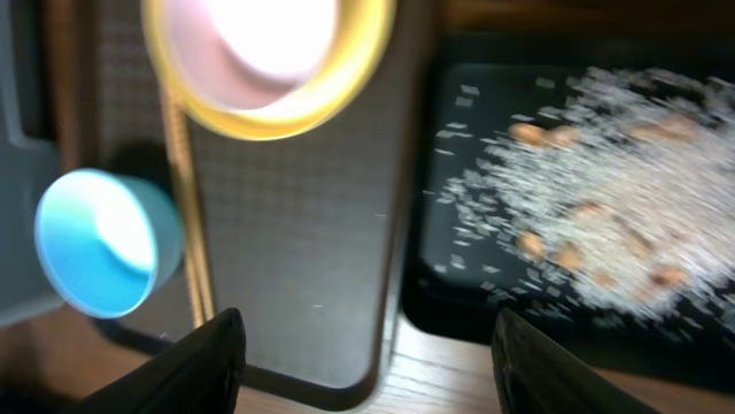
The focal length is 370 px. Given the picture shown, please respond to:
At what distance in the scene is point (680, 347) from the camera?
23.8 cm

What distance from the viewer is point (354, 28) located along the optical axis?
25.3 cm

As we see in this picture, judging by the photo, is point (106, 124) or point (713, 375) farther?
point (106, 124)

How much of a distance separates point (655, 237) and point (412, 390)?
204 millimetres

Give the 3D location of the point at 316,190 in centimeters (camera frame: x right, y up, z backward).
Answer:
(-3.7, 1.1, -28.7)

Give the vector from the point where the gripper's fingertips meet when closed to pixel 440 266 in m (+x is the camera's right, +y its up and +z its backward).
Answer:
(0.056, -0.010, -0.179)

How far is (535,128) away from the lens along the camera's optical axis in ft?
0.792

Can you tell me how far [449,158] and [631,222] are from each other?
0.394 ft

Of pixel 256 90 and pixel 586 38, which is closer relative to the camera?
pixel 586 38

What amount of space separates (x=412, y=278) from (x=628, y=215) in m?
0.146

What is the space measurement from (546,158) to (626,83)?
62 mm

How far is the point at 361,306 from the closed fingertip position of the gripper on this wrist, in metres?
0.204

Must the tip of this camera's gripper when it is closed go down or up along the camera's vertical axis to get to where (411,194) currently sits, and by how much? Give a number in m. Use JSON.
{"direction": "up", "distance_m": 0.042}

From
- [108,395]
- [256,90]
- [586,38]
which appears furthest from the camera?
[256,90]

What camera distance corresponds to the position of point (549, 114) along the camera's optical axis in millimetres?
238

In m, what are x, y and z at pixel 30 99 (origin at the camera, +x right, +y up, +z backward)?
(-0.298, 0.094, -0.330)

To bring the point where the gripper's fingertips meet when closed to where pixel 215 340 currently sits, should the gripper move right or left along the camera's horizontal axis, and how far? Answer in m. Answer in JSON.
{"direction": "left", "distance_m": 0.034}

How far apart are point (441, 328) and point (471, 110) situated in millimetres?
150

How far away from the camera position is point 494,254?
262 millimetres

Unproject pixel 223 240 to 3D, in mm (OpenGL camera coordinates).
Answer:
(-120, -30, -317)

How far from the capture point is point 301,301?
0.307 meters

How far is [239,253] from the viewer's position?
1.033ft

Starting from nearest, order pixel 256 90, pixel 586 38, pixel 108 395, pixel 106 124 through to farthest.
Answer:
pixel 108 395, pixel 586 38, pixel 256 90, pixel 106 124

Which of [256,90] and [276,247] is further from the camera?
[276,247]

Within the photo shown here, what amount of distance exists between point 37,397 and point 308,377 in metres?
0.340

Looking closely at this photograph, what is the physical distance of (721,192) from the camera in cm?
21.9

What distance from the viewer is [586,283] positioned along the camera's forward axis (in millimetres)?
248
